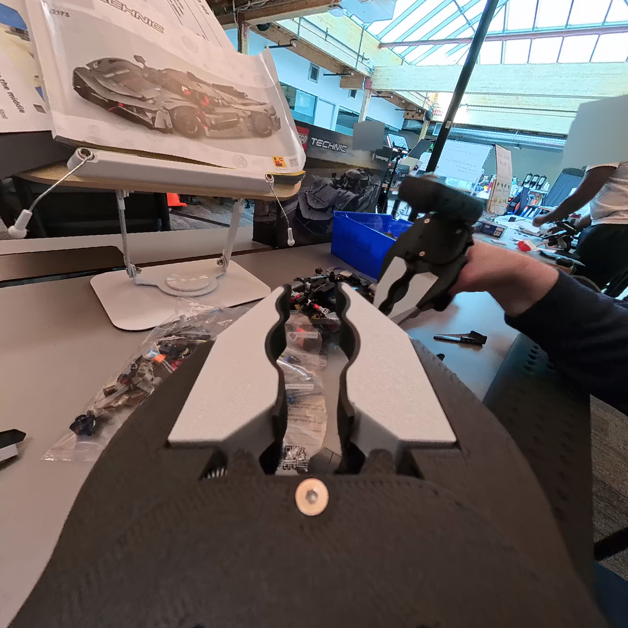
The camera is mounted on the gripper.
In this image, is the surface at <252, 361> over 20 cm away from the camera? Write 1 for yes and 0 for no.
0
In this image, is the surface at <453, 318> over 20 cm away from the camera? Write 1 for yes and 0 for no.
1
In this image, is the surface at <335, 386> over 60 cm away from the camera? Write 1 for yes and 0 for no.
0
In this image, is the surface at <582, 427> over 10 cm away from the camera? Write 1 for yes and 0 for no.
1
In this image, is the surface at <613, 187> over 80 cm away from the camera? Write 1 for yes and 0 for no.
1
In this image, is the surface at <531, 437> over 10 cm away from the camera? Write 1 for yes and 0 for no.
1
